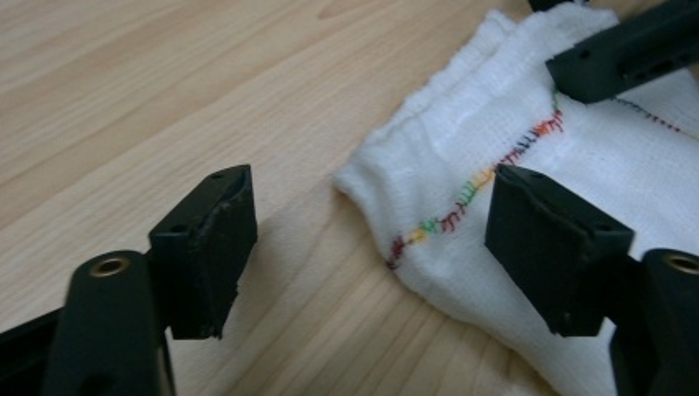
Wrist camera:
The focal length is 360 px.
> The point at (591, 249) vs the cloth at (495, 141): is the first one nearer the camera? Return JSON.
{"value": true}
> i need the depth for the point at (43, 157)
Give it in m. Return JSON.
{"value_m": 0.112}
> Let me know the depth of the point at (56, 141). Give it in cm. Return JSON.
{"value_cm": 11.5}
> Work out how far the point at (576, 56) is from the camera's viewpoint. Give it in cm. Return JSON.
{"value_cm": 10.3}
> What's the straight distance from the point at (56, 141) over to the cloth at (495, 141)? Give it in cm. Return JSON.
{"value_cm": 13.7}
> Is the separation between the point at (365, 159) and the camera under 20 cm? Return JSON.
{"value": true}
